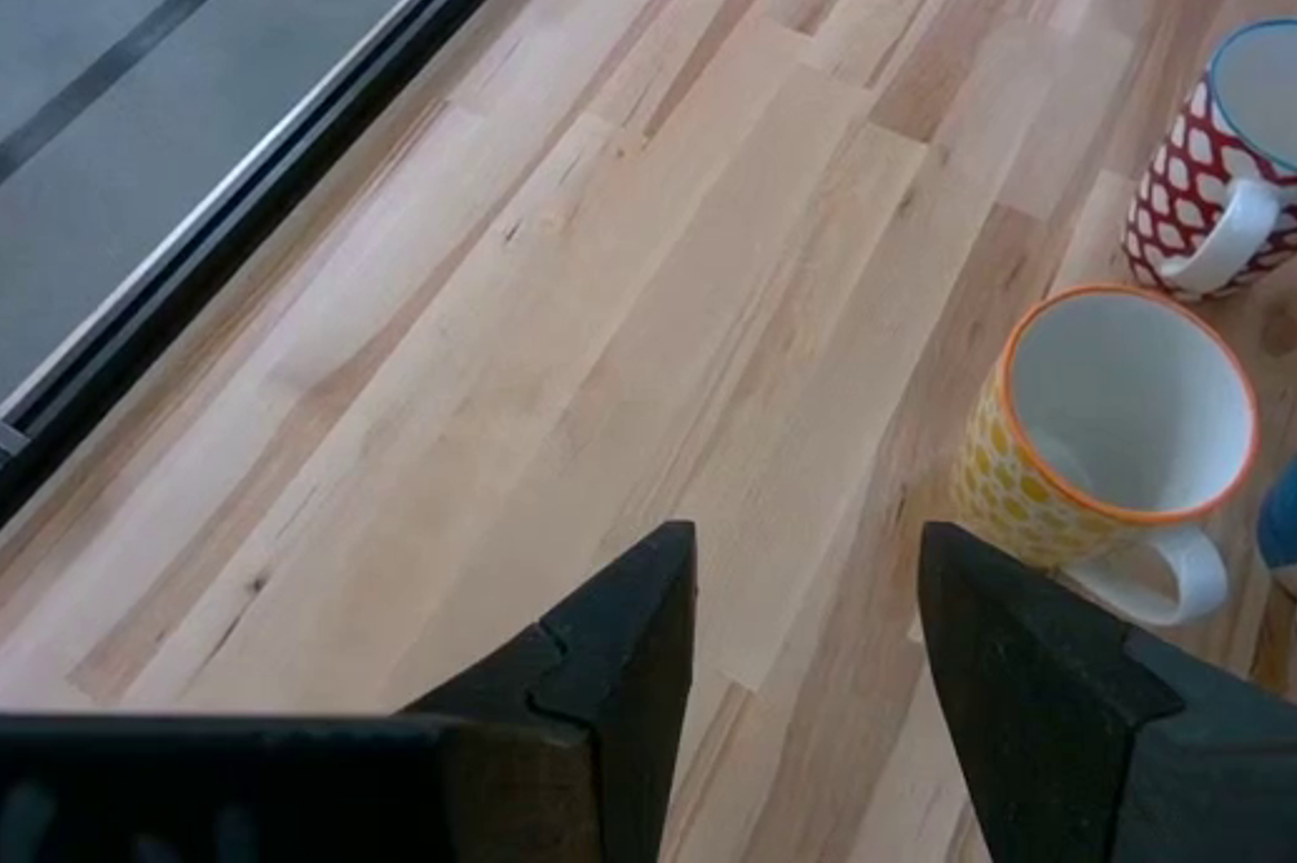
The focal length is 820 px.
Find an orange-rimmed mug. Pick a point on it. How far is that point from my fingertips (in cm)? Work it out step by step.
Where the fingertips would meet: pixel (820, 560), depth ≈ 11.0 cm
Orange-rimmed mug: pixel (1110, 445), depth ≈ 33.6 cm
Forward = object depth - fingertip depth = 33.6 - 11.0 = 22.6 cm
Right of the fingertips ≈ 14.1 cm
Down from the fingertips ≈ -0.8 cm
Total distance = √(forward² + right² + down²) = √(22.6² + 14.1² + (-0.8)²) = 26.6 cm
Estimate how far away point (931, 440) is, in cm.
37.1
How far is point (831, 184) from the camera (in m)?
0.429
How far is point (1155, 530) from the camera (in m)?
0.253
